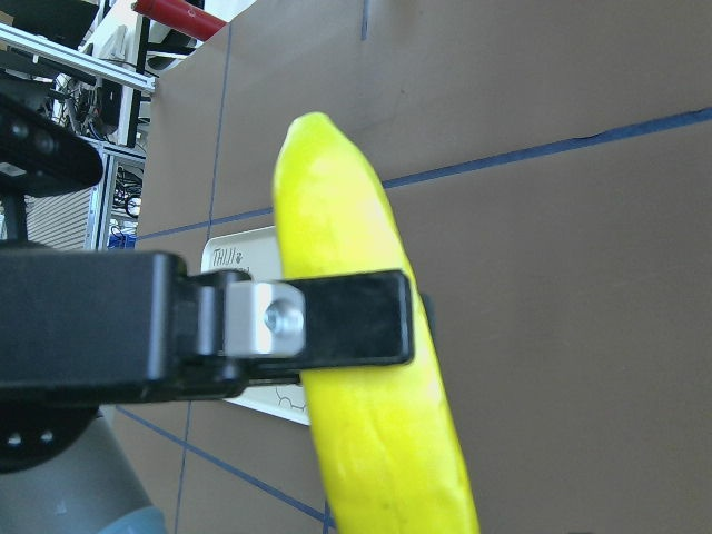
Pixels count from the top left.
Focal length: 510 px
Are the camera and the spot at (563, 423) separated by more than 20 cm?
yes
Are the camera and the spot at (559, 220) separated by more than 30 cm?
yes
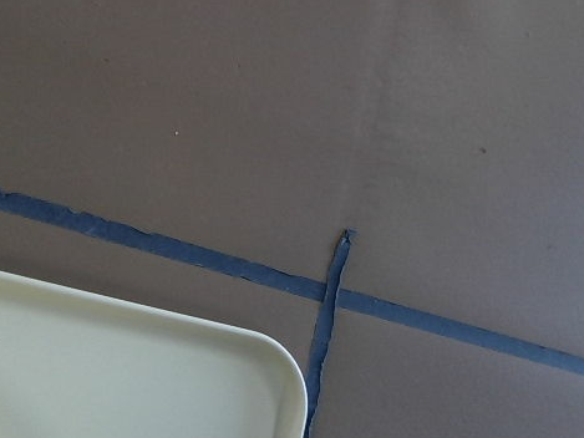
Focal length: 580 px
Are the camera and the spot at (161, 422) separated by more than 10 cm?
yes
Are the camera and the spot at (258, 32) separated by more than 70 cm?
no
